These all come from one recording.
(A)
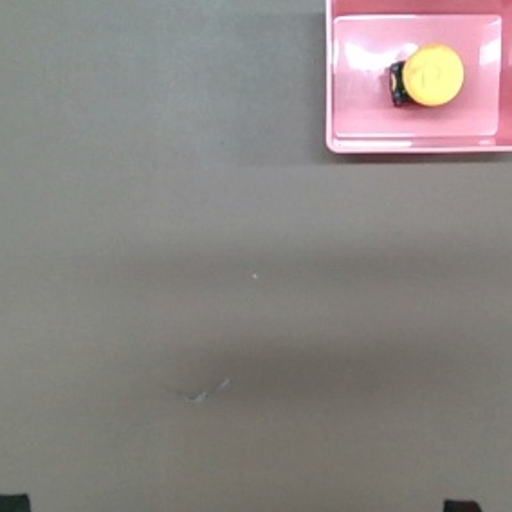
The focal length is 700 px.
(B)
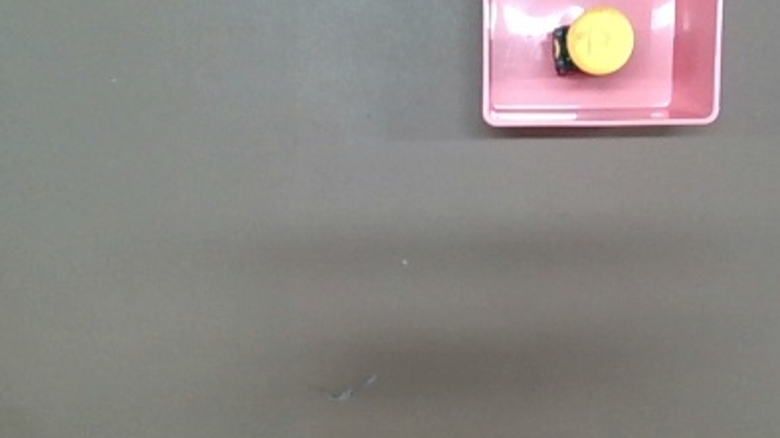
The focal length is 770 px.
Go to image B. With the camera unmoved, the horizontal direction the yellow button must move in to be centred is left.
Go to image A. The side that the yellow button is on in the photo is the right.
